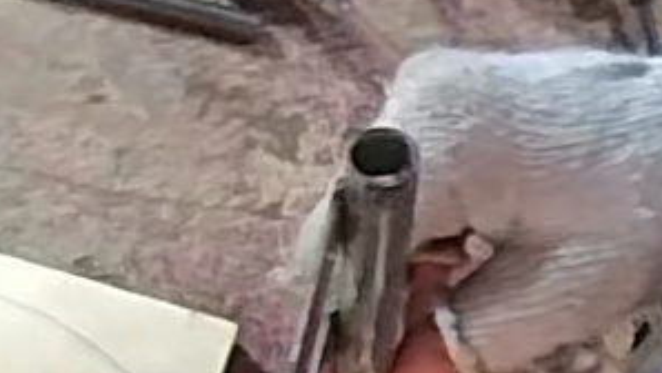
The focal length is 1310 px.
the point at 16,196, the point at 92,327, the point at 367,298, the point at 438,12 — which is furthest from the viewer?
the point at 438,12

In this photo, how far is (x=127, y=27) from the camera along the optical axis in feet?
2.222

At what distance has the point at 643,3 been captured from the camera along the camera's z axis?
693 mm

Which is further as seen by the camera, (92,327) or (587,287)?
(92,327)

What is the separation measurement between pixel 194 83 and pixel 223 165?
0.167 ft

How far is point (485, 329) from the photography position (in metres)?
0.336

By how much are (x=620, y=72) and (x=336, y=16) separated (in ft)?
1.151

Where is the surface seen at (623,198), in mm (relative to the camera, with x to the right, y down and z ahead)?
(72, 3, 328)

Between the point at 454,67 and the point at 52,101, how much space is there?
0.367 metres

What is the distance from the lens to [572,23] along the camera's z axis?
0.697 m

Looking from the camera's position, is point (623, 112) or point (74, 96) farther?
point (74, 96)

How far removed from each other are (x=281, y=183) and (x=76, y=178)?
10.0cm

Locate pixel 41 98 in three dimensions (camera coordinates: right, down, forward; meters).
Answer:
(-0.147, -0.045, 0.659)

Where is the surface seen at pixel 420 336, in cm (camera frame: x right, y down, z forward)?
(2.3, 3.9, 34.5)

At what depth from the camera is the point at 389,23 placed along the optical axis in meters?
0.689

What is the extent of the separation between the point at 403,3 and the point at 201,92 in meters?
0.119

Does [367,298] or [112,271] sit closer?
[367,298]

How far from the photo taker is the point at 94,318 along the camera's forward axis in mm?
571

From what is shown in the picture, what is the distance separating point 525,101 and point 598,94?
2.0 centimetres

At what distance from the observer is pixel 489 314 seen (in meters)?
0.335

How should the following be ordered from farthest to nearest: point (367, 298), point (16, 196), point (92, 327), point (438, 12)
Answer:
point (438, 12) → point (16, 196) → point (92, 327) → point (367, 298)

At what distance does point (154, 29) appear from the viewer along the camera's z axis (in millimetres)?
678

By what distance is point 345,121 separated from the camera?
0.660 m
